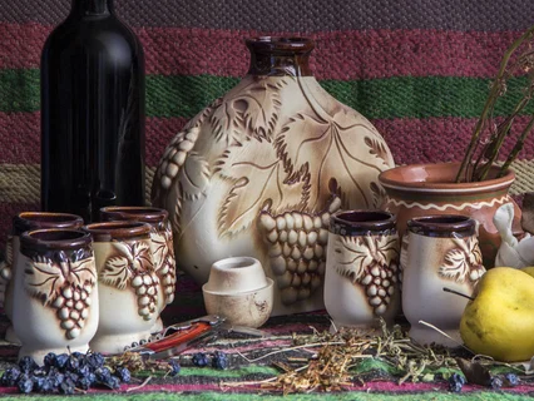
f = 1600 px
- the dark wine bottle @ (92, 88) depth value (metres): 1.153
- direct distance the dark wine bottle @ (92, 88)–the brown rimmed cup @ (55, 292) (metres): 0.183
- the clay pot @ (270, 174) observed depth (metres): 1.190
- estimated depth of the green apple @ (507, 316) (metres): 1.058
